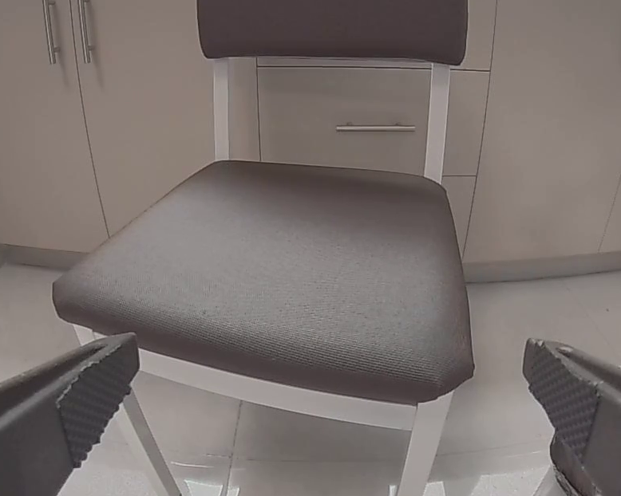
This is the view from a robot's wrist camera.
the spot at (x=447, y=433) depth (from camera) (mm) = 722
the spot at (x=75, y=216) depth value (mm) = 907
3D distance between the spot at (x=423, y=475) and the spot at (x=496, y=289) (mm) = 747
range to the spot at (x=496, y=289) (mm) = 1039
